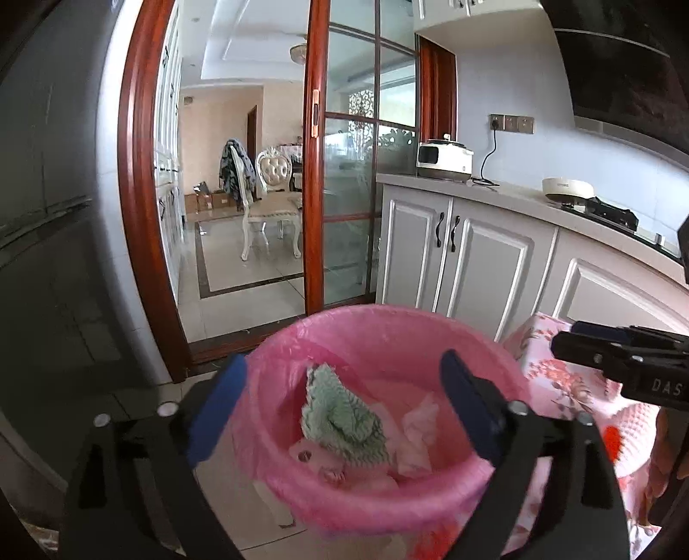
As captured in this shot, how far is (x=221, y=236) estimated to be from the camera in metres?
3.107

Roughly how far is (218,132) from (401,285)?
16.669 ft

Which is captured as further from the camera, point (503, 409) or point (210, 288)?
point (210, 288)

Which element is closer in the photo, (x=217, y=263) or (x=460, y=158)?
(x=460, y=158)

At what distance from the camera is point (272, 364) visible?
231 mm

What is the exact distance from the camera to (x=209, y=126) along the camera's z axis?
4050 millimetres

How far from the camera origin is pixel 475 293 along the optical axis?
0.818m

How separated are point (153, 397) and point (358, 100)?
1640mm

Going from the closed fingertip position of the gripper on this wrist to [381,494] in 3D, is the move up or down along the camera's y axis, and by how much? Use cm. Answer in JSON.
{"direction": "down", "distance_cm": 8.9}

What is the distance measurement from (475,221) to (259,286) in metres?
1.516

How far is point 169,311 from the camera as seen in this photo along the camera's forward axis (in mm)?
923

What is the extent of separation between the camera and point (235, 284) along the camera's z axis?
6.152ft

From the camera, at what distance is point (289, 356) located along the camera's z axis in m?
0.256

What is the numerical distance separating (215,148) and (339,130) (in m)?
4.571

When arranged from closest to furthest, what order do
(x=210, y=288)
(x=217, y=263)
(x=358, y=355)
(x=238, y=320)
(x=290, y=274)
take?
1. (x=358, y=355)
2. (x=238, y=320)
3. (x=210, y=288)
4. (x=290, y=274)
5. (x=217, y=263)

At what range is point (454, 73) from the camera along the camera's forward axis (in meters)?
1.077

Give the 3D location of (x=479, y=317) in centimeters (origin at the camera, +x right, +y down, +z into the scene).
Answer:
(46.3, 11.6, 82.1)

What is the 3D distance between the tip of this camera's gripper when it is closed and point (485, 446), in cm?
8.3

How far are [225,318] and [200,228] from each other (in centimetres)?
273.2

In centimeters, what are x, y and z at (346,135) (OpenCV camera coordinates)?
(1.2, -69.2, 111.0)

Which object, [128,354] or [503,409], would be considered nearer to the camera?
[503,409]

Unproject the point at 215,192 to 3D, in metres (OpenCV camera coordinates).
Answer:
(-2.565, -1.811, 4.636)

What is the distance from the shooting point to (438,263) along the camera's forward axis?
3.089 feet

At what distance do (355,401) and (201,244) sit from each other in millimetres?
3099

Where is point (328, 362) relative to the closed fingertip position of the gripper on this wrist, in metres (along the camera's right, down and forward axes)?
(-0.018, 0.059, 0.176)

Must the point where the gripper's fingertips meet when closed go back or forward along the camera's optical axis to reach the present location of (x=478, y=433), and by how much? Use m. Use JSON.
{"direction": "back", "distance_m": 0.061}

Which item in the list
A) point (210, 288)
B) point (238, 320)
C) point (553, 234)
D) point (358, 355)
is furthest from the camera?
point (210, 288)
